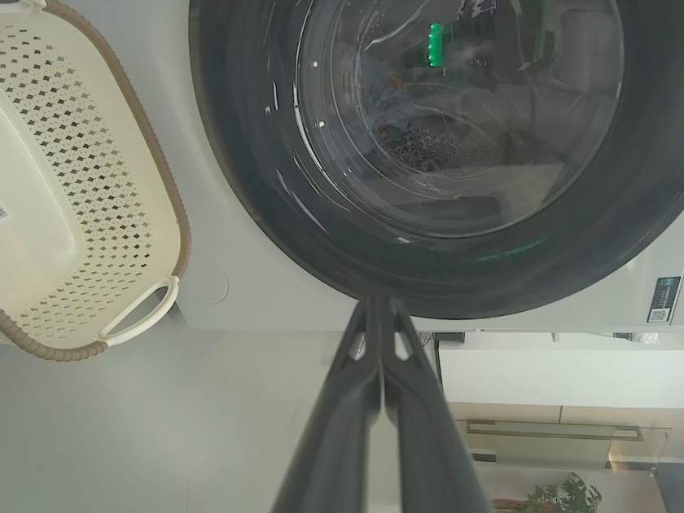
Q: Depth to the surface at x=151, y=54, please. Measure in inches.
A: Estimated at 15.1in.
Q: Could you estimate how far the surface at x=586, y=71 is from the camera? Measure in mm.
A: 327mm, roughly.
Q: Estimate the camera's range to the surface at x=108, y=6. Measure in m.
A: Depth: 0.365m.
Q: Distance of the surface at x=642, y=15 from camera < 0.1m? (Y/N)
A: N
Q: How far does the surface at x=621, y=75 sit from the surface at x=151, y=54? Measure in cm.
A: About 41.6cm, straight-line.
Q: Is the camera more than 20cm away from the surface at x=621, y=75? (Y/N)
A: Y
